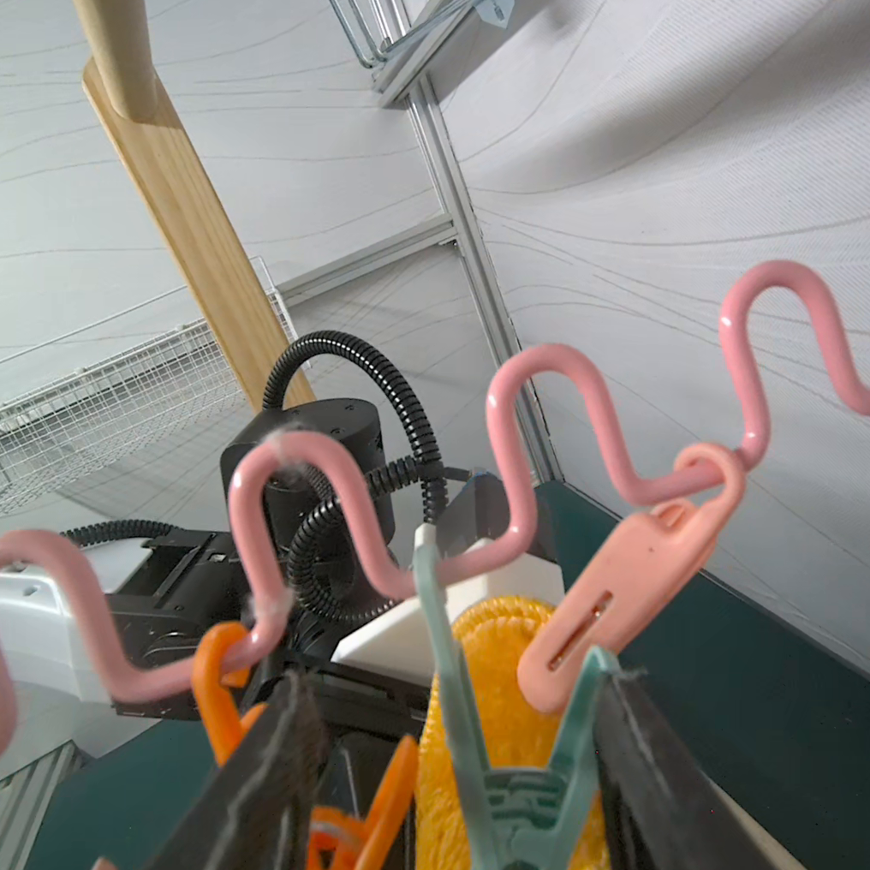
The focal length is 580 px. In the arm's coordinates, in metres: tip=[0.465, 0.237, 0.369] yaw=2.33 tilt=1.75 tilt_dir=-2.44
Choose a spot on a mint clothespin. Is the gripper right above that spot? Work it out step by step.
Mint clothespin: pixel (515, 806)
Where the gripper would land: below the image
Error right in the image ≈ 0.004 m
Error up in the image ≈ 0.002 m
Image right, in the arm's axes = (cos(yaw), sin(yaw)) = (cos(2.33), sin(2.33)) = (-0.688, 0.725)
Image up, in the arm's axes = (-sin(yaw), cos(yaw)) = (-0.725, -0.688)
Move = error right · image right + error up · image up = 0.004 · (-0.688, 0.725) + 0.002 · (-0.725, -0.688) = (-0.004, 0.002) m
Goal = tip + move = (0.465, 0.237) + (-0.004, 0.002) = (0.461, 0.239) m
Distance to move = √((-0.004)² + 0.002²) = 0.004 m
Lined up (within 0.02 m)? 0.004 < 0.02, so yes
